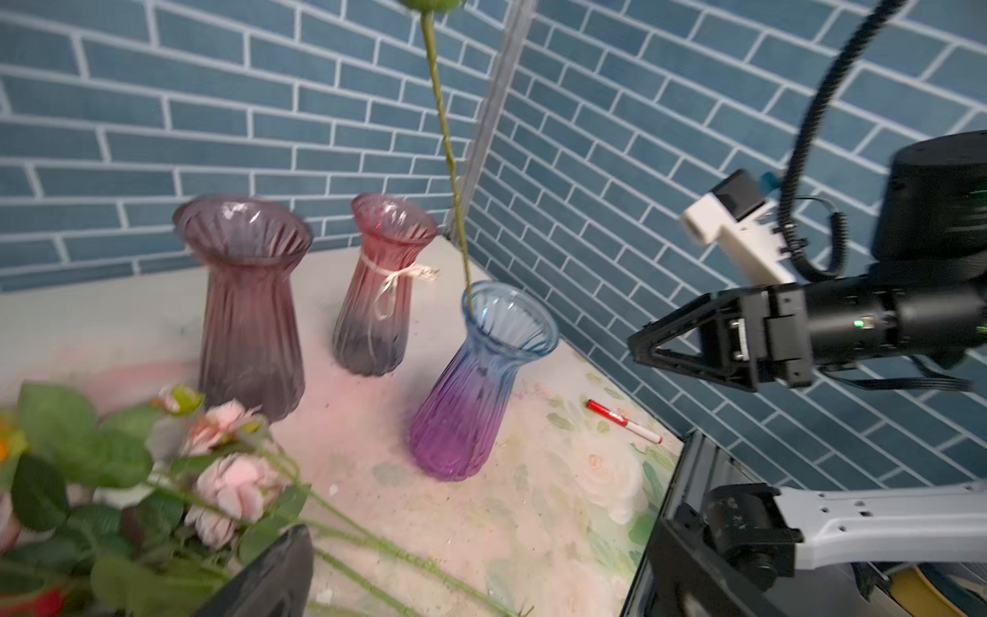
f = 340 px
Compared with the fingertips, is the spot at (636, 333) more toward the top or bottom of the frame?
Top
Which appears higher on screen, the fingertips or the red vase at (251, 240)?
The red vase at (251, 240)
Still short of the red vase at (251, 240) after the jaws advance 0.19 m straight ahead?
Yes
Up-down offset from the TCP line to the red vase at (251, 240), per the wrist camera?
0.020 m up
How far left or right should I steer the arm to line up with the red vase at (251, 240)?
0.206 m to the left
